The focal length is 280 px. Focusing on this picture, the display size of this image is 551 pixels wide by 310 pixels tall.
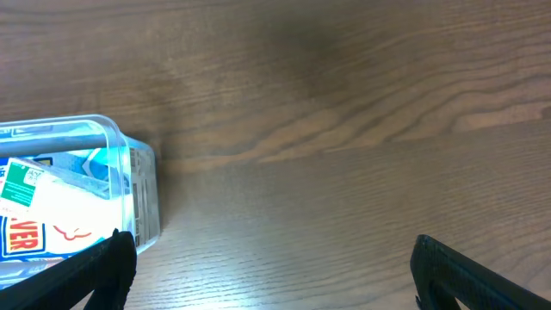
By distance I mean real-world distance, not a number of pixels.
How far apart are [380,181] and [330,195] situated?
0.189 ft

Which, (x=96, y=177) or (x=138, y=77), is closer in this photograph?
(x=96, y=177)

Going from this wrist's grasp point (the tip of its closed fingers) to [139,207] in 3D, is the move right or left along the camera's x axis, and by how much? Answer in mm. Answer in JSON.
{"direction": "left", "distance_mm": 120}

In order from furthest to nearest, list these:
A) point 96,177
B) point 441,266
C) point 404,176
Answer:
point 404,176 → point 96,177 → point 441,266

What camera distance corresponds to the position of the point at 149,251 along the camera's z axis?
0.988ft

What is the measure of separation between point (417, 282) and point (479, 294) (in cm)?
2.9

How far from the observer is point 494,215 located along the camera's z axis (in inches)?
11.92

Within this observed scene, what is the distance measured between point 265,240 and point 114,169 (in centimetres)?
16.4

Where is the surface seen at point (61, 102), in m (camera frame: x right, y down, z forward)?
(-0.241, -0.059, 0.316)

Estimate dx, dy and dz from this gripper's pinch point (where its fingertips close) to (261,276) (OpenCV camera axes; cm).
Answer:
(-1.2, 9.7, 20.4)

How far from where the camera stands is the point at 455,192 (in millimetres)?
305

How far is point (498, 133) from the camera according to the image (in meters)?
0.310

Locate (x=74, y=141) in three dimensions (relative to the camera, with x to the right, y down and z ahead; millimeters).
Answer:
(-190, -12, 265)

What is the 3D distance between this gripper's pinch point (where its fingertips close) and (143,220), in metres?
0.204

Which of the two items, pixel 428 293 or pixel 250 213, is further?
pixel 250 213

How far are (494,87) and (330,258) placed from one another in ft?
0.881

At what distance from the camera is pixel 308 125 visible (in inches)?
12.28

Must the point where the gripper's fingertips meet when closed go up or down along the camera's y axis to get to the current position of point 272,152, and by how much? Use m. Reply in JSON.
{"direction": "up", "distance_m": 0.036}

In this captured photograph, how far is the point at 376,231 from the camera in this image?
302mm

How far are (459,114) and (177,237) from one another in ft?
1.119

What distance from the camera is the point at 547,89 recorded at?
12.37 inches

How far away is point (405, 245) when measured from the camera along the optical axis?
301 millimetres

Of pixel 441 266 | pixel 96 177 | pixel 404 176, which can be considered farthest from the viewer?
pixel 404 176

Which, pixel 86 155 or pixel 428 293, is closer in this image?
pixel 428 293

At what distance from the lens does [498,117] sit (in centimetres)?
31.2

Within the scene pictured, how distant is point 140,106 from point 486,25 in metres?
0.409

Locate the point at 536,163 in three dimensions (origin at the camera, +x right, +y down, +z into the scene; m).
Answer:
(0.293, 0.010, 0.307)
